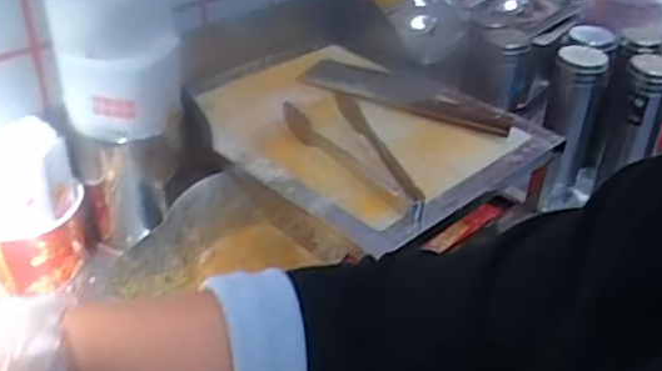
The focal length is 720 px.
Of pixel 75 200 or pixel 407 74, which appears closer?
pixel 75 200

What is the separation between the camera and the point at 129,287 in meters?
0.701

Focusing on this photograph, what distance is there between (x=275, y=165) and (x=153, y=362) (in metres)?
0.447

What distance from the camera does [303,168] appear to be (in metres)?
0.800

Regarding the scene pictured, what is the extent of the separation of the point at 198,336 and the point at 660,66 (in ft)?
2.393

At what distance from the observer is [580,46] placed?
90.7 centimetres

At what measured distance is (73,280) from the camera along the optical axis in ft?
2.677

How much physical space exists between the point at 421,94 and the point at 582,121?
21.0cm

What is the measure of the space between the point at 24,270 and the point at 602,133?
0.729 metres

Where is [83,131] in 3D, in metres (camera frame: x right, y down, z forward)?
(-0.263, -0.057, 0.765)

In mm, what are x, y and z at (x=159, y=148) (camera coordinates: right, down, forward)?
(-196, -43, 825)

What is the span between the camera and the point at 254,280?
0.390m

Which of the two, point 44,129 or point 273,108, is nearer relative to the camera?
point 44,129

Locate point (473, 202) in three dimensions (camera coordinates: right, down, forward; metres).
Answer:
(0.153, 0.019, 0.769)

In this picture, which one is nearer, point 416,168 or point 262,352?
point 262,352

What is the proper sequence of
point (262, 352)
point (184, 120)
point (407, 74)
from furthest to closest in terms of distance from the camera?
1. point (407, 74)
2. point (184, 120)
3. point (262, 352)

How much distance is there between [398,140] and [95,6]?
367 millimetres

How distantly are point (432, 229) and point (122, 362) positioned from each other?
422 millimetres

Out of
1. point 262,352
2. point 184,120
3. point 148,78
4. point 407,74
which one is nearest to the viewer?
point 262,352

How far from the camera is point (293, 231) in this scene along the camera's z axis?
0.880 meters

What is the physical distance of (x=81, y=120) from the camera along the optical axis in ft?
2.460

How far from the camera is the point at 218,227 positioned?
0.877 m

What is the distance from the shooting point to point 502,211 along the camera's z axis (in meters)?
0.900
